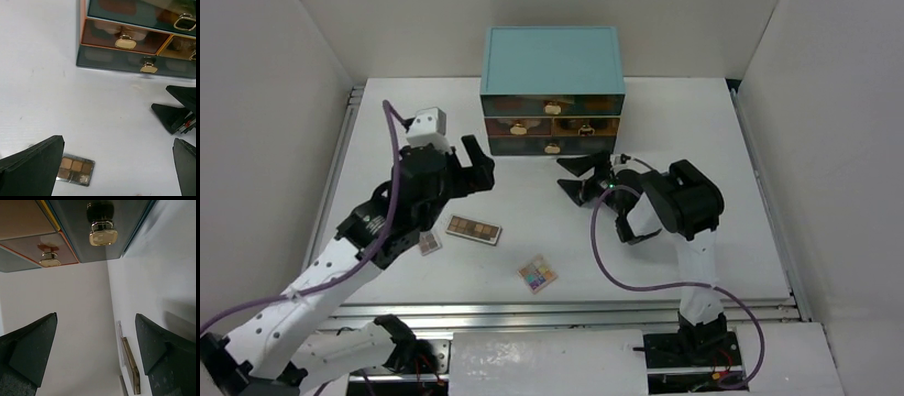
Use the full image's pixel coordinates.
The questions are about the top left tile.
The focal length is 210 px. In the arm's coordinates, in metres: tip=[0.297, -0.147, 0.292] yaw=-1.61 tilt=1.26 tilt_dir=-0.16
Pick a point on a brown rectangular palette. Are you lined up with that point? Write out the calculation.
Brown rectangular palette: pixel (74, 169)
Going straight down, the gripper lands at: (73, 173)
Error right in the image ~ 0.002 m
Error up in the image ~ 0.008 m
Image right, in the arm's axes = (cos(yaw), sin(yaw)) = (cos(-1.61), sin(-1.61)) = (-0.039, -0.999)
Image up, in the arm's axes = (-sin(yaw), cos(yaw)) = (0.999, -0.039)
Move = error right * image right + error up * image up = 0.002 * (-0.039, -0.999) + 0.008 * (0.999, -0.039) = (0.008, -0.002) m
New position = tip + move = (0.297, -0.147) + (0.008, -0.002) = (0.305, -0.149) m
Length of the move = sqrt(0.008**2 + (-0.002)**2) = 0.008 m
Lined up (within 0.02 m)? 0.008 < 0.02, so yes
